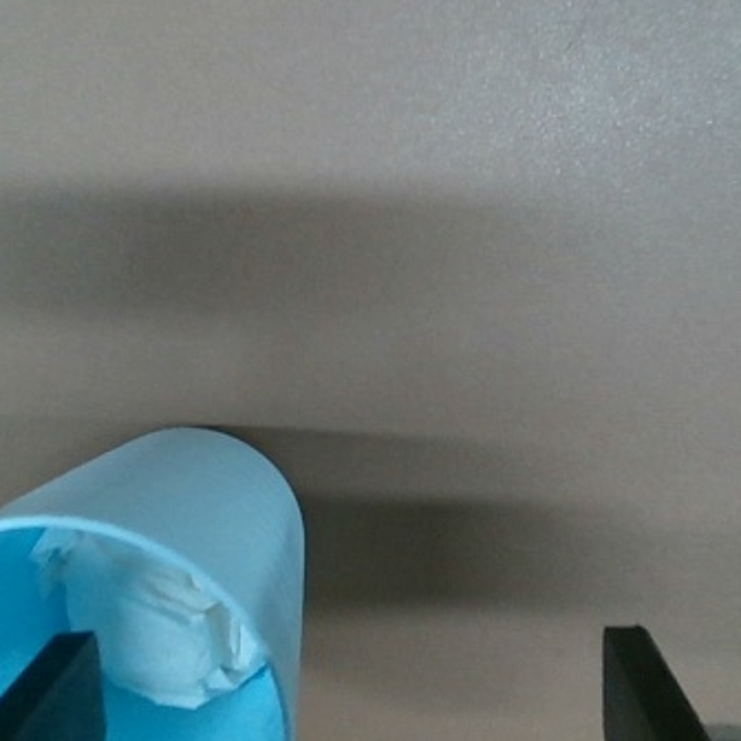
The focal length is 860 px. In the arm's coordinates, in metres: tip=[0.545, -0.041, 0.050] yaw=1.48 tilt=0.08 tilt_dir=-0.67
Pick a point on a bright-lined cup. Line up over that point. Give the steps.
Bright-lined cup: at (188, 503)
Where the gripper would land: (376, 521)
Gap right in the image ~ -0.033 m
Gap up in the image ~ 0.026 m
Image right, in the arm's axes = (cos(yaw), sin(yaw)) = (cos(1.48), sin(1.48)) = (0.091, 0.996)
Image up, in the arm's axes = (-sin(yaw), cos(yaw)) = (-0.996, 0.091)
Move = gap right * image right + gap up * image up = -0.033 * (0.091, 0.996) + 0.026 * (-0.996, 0.091) = (-0.029, -0.031) m
Goal = tip + move = (0.545, -0.041) + (-0.029, -0.031) = (0.516, -0.072) m
Length of the move = sqrt((-0.029)**2 + (-0.031)**2) = 0.042 m
Lined up to begin with (within 0.02 m)? 0.042 >= 0.02, so no
